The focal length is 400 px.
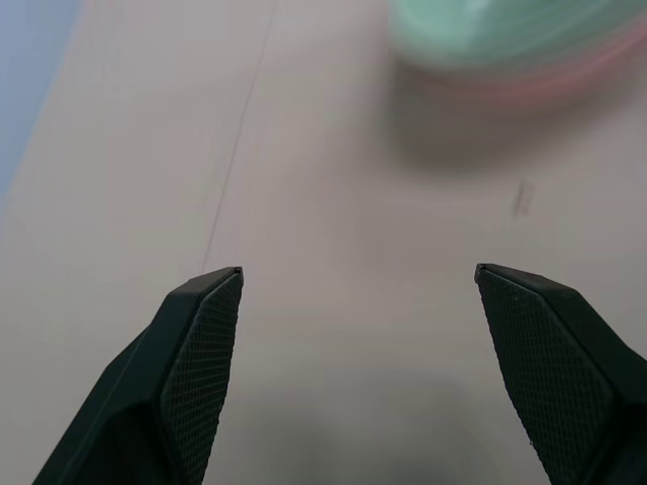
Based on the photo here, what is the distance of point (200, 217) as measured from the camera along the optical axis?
31.5 cm

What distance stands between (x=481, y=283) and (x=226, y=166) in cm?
25.6

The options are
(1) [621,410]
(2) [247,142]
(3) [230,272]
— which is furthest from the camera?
(2) [247,142]

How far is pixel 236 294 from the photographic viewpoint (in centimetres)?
9.8

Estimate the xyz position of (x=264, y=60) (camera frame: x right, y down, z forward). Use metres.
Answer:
(-0.050, -0.156, 0.335)

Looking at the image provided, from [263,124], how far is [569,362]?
283 millimetres

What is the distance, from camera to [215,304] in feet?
0.26

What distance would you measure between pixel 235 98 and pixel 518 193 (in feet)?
0.81

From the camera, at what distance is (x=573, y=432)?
0.212 ft

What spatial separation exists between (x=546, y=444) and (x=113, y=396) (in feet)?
0.24

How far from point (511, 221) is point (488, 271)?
0.344 ft

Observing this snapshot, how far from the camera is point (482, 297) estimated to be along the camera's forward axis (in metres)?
0.10

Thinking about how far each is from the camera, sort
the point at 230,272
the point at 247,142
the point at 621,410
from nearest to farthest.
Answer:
the point at 621,410 → the point at 230,272 → the point at 247,142

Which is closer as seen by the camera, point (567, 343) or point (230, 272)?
point (567, 343)

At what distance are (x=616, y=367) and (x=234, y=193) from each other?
10.79 inches

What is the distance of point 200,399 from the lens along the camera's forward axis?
0.231ft

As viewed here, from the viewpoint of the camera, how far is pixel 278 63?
0.32 meters

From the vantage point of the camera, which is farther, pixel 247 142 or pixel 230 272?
pixel 247 142

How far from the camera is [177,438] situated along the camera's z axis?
61 millimetres

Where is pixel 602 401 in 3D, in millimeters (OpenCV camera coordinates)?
(42, 24, 59)

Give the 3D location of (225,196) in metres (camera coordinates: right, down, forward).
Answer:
(-0.075, -0.037, 0.307)

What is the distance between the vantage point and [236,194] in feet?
0.99
